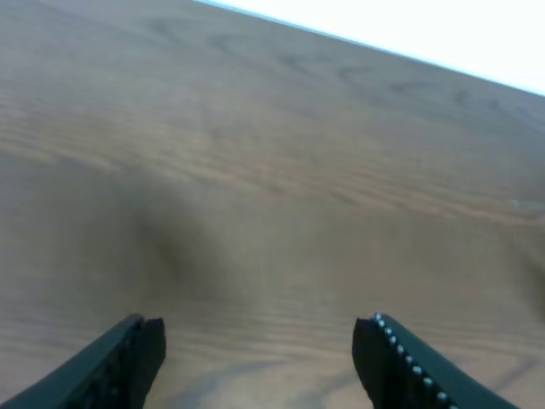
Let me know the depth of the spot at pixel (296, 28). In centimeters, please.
62.0 centimeters
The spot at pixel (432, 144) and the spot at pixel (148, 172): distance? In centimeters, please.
42.9 centimeters
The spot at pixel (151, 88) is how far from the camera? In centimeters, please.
44.3 centimeters
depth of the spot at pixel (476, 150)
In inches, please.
24.2 inches
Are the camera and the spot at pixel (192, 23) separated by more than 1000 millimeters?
no
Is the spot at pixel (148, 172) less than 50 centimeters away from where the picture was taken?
yes
